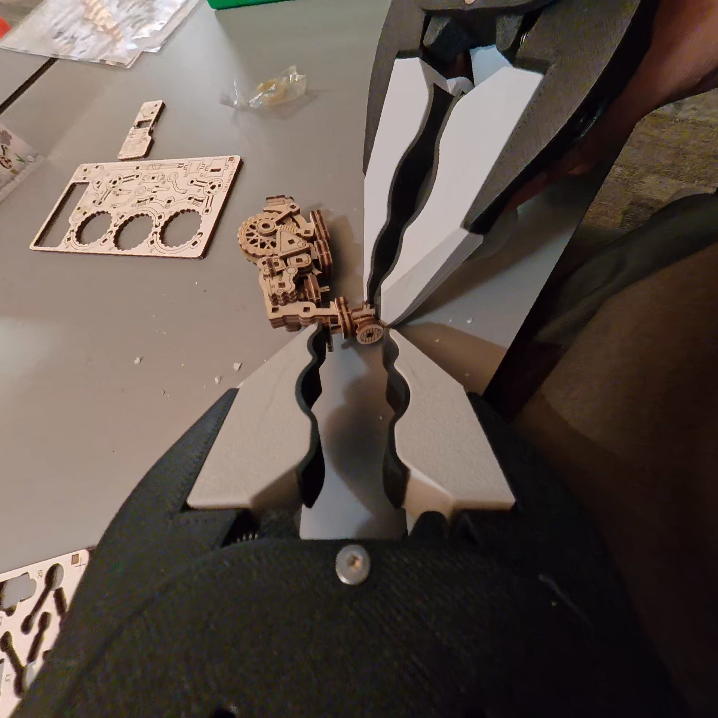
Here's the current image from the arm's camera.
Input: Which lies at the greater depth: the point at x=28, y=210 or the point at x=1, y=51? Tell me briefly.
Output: Looks like the point at x=1, y=51.
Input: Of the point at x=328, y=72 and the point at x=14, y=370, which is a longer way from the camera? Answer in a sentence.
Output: The point at x=328, y=72, it's more distant.
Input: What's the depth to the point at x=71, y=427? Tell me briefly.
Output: Depth: 18.0 cm.
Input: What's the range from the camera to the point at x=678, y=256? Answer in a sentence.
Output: I'd estimate 14.1 cm.
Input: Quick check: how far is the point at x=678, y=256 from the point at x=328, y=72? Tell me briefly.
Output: roughly 26.9 cm
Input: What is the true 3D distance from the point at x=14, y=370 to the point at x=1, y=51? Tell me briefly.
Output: Just about 51.0 cm.
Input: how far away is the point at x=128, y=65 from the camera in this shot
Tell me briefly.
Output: About 31.1 cm from the camera.
